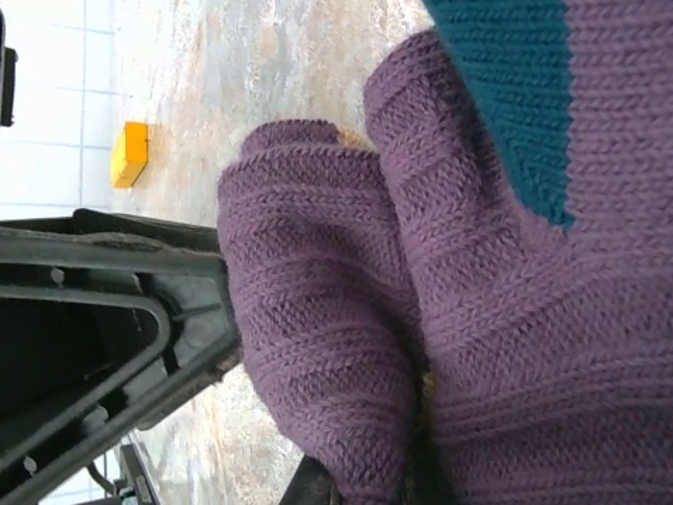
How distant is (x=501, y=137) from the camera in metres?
0.073

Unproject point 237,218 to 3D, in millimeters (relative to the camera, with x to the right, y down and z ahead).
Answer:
(-17, -6, 97)

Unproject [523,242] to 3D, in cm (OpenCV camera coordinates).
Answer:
(2.6, -0.1, 7.5)

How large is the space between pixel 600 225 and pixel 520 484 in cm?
3.8

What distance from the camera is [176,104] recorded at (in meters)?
0.317

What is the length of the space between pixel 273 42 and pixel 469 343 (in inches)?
5.48

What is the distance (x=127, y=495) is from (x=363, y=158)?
0.421m

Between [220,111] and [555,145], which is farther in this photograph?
[220,111]

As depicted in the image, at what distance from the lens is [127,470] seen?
1.514 ft

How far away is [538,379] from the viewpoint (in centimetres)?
7.3

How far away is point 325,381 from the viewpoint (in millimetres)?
79

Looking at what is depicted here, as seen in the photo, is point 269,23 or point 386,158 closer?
point 386,158

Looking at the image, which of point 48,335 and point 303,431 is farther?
point 48,335

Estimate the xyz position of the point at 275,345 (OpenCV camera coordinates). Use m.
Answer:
(-0.009, 0.014, 0.083)

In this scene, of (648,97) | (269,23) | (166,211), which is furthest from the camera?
(166,211)

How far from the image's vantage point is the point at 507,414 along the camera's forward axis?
0.251ft

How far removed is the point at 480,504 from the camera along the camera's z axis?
8.0cm

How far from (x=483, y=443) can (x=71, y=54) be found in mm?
695

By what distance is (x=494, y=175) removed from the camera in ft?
0.260

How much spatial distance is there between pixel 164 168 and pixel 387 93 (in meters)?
0.286

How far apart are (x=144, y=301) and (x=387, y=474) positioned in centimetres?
5.4

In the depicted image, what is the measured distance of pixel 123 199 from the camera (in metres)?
0.525

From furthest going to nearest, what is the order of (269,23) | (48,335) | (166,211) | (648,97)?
(166,211), (269,23), (48,335), (648,97)
